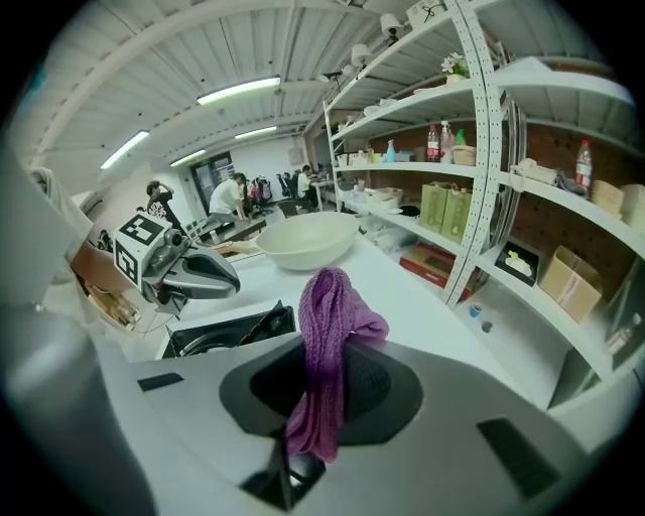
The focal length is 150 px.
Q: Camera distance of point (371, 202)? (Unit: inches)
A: 57.5 inches
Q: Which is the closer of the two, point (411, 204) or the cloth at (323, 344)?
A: the cloth at (323, 344)
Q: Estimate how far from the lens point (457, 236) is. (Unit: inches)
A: 28.1 inches
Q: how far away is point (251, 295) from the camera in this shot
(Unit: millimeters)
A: 360 millimeters
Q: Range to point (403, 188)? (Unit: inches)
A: 68.2 inches
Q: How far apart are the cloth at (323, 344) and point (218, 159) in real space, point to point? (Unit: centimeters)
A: 717.4 centimeters
